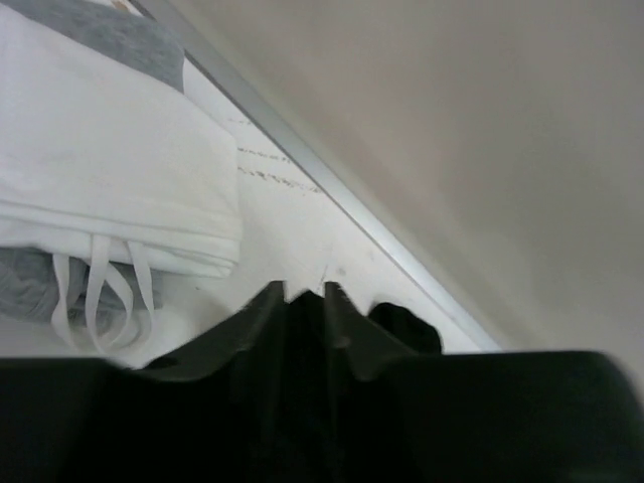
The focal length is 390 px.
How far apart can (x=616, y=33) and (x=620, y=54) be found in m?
0.011

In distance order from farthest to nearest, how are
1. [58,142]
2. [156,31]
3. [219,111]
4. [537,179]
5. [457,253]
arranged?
[457,253]
[219,111]
[537,179]
[156,31]
[58,142]

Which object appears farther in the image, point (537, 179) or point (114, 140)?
point (537, 179)

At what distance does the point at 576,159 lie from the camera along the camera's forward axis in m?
0.248

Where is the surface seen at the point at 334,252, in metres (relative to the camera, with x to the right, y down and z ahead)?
(0.017, 0.004, 0.331)

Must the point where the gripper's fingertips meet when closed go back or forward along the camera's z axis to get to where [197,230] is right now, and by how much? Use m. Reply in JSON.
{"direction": "forward", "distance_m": 0.094}

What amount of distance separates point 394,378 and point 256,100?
331 millimetres

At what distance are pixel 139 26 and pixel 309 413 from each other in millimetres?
276

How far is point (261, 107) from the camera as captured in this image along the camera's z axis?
1.102 ft

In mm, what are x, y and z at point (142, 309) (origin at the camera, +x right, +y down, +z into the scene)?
(-103, 37, 233)

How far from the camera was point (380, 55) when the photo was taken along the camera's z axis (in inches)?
10.54

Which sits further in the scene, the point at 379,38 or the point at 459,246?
the point at 459,246

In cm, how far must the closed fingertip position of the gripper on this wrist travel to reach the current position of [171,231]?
11.4

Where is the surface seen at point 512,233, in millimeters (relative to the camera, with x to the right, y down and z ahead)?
(162, -11, 319)

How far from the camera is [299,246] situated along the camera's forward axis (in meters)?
0.314

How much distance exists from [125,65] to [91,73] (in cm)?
2.7

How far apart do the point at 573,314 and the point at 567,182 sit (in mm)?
148

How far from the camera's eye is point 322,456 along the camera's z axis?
273 mm

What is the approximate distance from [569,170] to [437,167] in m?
0.090

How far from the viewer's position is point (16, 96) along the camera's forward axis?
0.570 ft

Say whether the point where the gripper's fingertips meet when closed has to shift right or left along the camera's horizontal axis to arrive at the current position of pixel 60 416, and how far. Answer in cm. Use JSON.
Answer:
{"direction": "left", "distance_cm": 1.6}

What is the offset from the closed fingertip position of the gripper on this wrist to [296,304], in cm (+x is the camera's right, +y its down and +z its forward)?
(-0.9, 2.6, 14.1)

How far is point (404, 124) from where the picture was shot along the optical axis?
0.980ft

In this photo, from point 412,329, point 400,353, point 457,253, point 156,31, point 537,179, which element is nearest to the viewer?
point 400,353

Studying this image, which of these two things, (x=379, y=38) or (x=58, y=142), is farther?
(x=379, y=38)

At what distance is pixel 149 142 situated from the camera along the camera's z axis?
0.218 meters

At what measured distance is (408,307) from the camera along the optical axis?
0.359m
